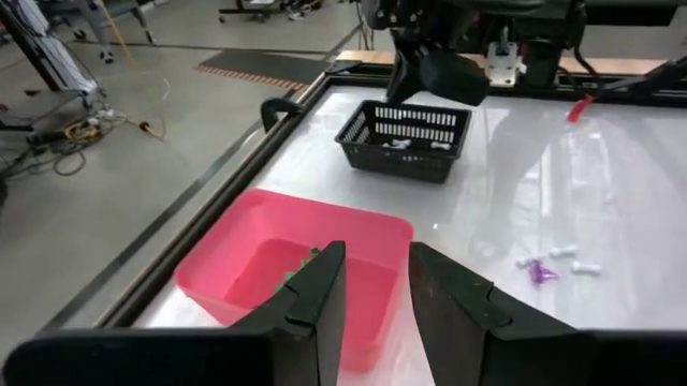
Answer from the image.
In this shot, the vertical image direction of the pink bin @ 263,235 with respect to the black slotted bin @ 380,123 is down.
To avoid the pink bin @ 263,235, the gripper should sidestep right.
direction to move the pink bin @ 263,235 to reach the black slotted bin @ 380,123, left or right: right
